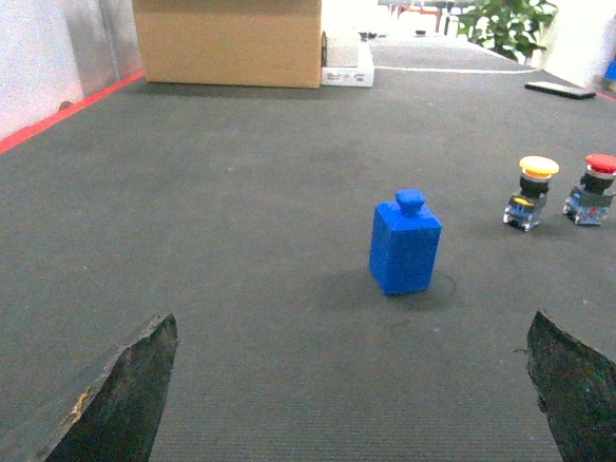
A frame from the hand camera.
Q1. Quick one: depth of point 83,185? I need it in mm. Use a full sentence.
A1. From the lens, point 83,185 is about 586 millimeters away.

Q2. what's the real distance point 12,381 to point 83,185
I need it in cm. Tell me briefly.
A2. Straight-line distance, point 12,381 to point 83,185: 34.5 centimeters.

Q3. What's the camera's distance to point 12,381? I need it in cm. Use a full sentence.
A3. Along the camera's viewing axis, point 12,381 is 30.1 centimeters out.

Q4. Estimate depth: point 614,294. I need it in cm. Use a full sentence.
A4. Seen from the camera, point 614,294 lies at a depth of 38.9 centimeters.

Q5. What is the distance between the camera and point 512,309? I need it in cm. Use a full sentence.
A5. Along the camera's viewing axis, point 512,309 is 37.1 centimeters out.

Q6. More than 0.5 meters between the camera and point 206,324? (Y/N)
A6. N

